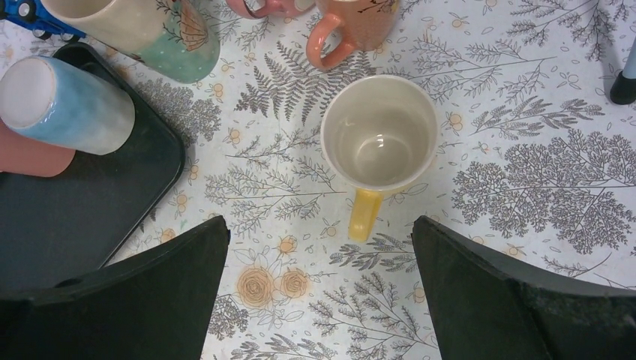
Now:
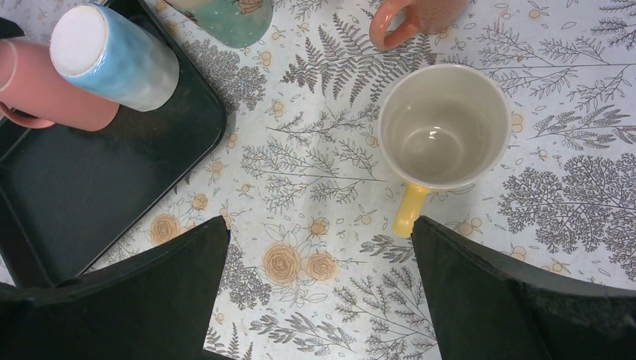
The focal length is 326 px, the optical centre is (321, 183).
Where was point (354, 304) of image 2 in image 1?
[331, 317]
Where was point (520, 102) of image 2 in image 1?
[457, 102]
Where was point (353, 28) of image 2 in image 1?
[297, 52]
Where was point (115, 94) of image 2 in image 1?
[69, 140]
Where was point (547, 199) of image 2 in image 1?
[495, 188]
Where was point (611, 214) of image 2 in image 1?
[552, 195]
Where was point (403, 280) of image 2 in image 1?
[374, 285]
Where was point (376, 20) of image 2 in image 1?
[310, 43]
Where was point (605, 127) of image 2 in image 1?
[533, 117]
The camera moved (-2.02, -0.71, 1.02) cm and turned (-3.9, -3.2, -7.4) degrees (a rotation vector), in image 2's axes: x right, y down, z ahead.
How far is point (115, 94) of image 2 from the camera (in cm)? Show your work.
Same point in image 1: (69, 140)
Lens distortion: small
Without the rotation = (69, 140) rotated by (3.9, 3.2, 7.4) degrees = (102, 89)
Shift in x = 102 - 115 = -13 px
Pixels from centre = 102 - 321 = -219 px
Depth = (focal length * move right - pixels from centre * move ahead) / shift = (326 * (-2.02) - (-219) * 1.02) / (-13) = (-658.52 - (-223.38)) / (-13) = -435.14 / (-13) = 33.5 cm
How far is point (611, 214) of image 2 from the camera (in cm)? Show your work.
Same point in image 1: (552, 195)
Lens distortion: small
Without the rotation = (552, 195) rotated by (3.9, 3.2, 7.4) degrees = (577, 205)
Shift in x = 577 - 611 = -34 px
Pixels from centre = 577 - 321 = 256 px
Depth = (focal length * move right - pixels from centre * move ahead) / shift = (326 * (-2.02) - 256 * 1.02) / (-34) = (-658.52 - 261.12) / (-34) = -919.64 / (-34) = 27.0 cm
